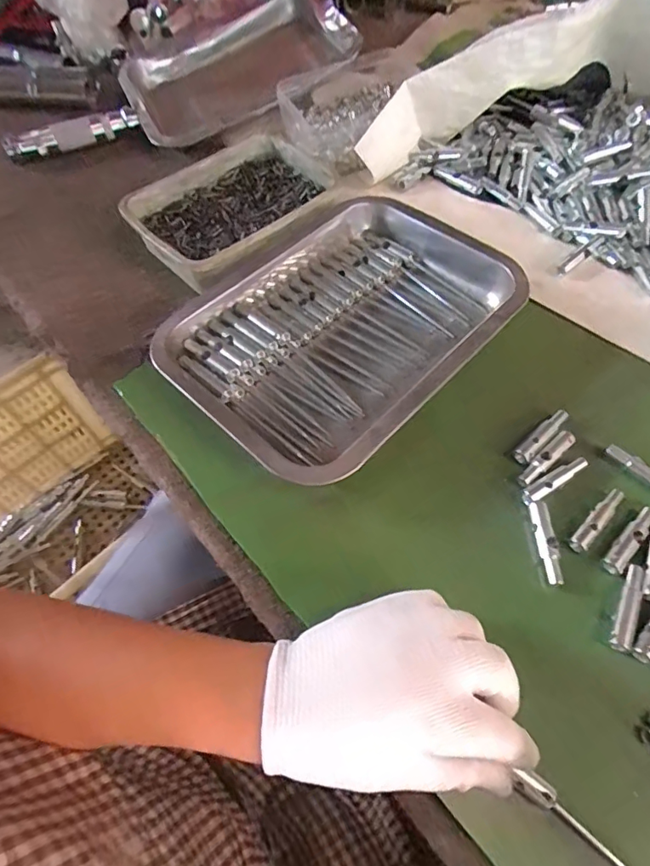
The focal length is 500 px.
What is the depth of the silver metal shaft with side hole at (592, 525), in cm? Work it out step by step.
Edges: (620, 490), (573, 551)
Real size: about 4.8 cm
Size in pixels = sqrt((620 - 573)^2 + (551 - 490)^2) = 77 px
Distance from the camera = focal length * real size / size in pixels = 500 * 4.8 / 77 = 31.2 cm
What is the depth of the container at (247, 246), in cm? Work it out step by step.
Edges: (151, 254), (302, 152)
Real size: about 16.8 cm
Size in pixels = sqrt((302 - 151)^2 + (254 - 152)^2) = 182 px
Distance from the camera = focal length * real size / size in pixels = 500 * 16.8 / 182 = 46.2 cm
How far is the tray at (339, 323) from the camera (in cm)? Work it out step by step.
Edges: (237, 444), (455, 229)
Real size: about 23.6 cm
Size in pixels = sqrt((455 - 237)^2 + (444 - 229)^2) = 306 px
Distance from the camera = focal length * real size / size in pixels = 500 * 23.6 / 306 = 38.6 cm
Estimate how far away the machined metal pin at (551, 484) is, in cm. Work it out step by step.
Edges: (523, 501), (586, 460)
Real size: about 5.0 cm
Size in pixels = sqrt((586 - 523)^2 + (501 - 460)^2) = 75 px
Distance from the camera = focal length * real size / size in pixels = 500 * 5.0 / 75 = 33.3 cm
